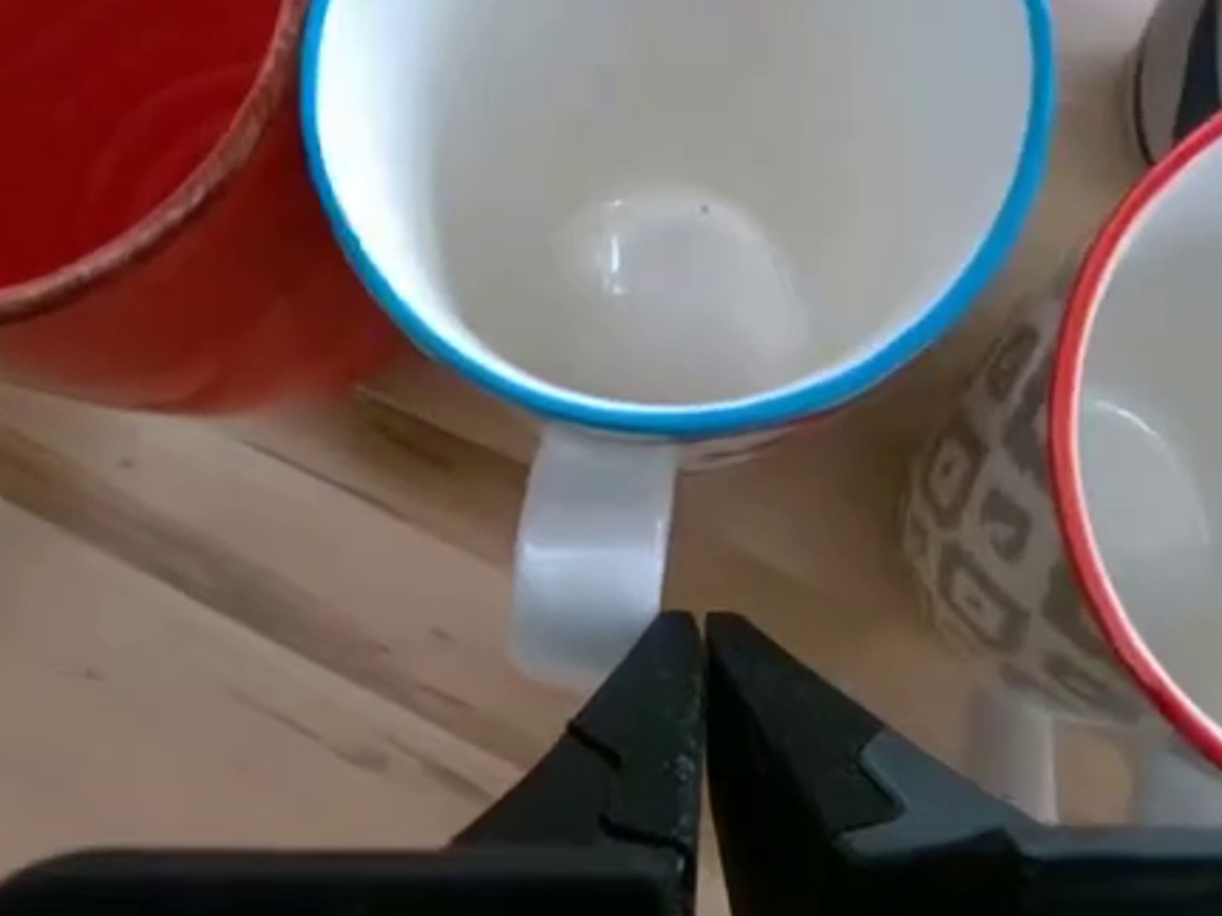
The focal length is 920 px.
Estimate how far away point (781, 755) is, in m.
0.071
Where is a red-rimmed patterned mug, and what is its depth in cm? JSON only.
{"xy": [1200, 534], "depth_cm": 19.0}
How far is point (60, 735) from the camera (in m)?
0.249
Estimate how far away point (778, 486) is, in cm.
24.7
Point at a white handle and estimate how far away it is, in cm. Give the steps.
Position in the image: (602, 480)
Opposite edges: (516, 549), (664, 570)
Size in the image = √((664 - 516)² + (570 - 549)²) = 149 px
Real size ≈ 1.8 cm
Distance from the camera = focal length · real size / size in the image = 920 · 1.8 / 149 = 11.1 cm
